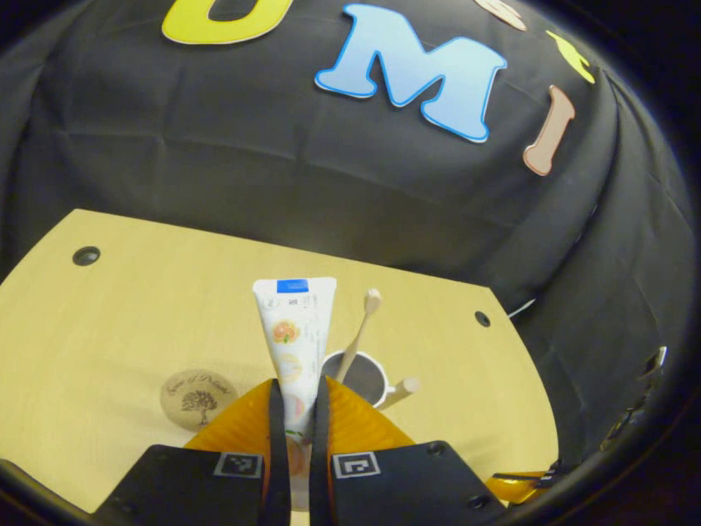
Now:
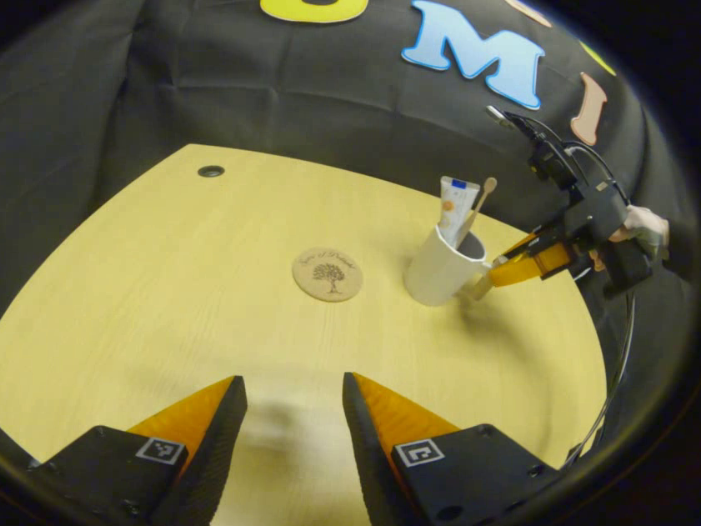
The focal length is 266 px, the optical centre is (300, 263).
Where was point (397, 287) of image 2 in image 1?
hidden
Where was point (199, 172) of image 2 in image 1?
[75, 256]
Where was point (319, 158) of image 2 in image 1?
[212, 221]
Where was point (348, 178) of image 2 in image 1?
[241, 250]
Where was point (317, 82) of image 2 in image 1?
[207, 128]
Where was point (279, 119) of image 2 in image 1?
[167, 176]
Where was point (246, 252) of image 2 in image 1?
[112, 379]
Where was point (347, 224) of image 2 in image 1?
[227, 328]
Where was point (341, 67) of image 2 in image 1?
[235, 106]
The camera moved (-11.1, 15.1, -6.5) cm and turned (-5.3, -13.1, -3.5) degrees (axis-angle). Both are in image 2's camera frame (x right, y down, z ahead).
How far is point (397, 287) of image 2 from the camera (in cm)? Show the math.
Match in image 1: hidden, so can't triangulate
Depth ≈ 37.9 cm
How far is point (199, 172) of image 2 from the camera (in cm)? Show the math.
Match in image 1: (75, 256)
Lens distortion: too large to triangulate
Depth ≈ 54.0 cm
